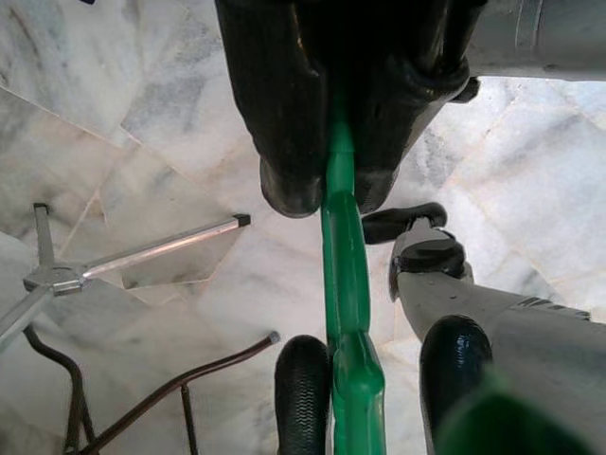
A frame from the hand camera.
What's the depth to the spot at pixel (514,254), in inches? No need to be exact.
about 32 inches
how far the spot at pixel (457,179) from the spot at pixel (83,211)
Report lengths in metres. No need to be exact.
about 0.79 metres
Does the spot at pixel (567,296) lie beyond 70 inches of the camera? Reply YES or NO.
NO
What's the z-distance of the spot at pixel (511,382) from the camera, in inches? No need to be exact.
about 9 inches
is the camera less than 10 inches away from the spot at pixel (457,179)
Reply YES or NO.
NO
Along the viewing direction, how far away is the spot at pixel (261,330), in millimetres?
about 893 millimetres
